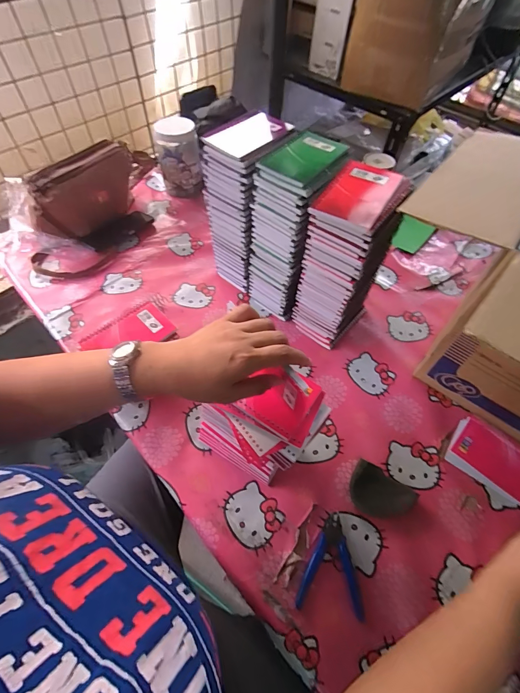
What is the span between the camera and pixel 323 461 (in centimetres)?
53.8

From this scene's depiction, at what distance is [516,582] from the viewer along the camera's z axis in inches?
12.34

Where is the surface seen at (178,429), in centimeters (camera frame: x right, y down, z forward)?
(-13.3, 13.6, 56.2)

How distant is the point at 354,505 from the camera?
50.3 centimetres

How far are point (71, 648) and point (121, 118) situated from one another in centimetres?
104.3

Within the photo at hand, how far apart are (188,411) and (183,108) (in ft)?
2.80

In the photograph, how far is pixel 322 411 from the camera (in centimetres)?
41.4

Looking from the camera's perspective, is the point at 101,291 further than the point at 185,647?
Yes

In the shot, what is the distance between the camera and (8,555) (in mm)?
206

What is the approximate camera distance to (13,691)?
16.0 centimetres

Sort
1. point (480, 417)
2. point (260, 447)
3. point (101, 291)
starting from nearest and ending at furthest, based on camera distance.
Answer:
1. point (260, 447)
2. point (480, 417)
3. point (101, 291)

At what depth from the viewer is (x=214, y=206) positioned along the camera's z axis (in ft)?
2.00

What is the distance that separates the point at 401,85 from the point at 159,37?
595 mm

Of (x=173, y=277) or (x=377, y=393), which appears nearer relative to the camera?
(x=377, y=393)

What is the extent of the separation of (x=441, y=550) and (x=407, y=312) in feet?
1.40

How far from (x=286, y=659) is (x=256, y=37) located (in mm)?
1442

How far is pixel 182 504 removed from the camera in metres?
0.50

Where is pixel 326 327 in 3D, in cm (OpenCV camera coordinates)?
(12.2, -3.6, 62.8)

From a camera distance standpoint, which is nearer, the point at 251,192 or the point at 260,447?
the point at 260,447

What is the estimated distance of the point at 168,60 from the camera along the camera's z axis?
2.875ft

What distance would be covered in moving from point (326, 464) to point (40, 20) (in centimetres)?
96.0

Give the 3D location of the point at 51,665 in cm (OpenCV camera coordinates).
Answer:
(-10.7, 16.4, 17.6)

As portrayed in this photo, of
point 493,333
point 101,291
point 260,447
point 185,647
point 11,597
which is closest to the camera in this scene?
point 11,597
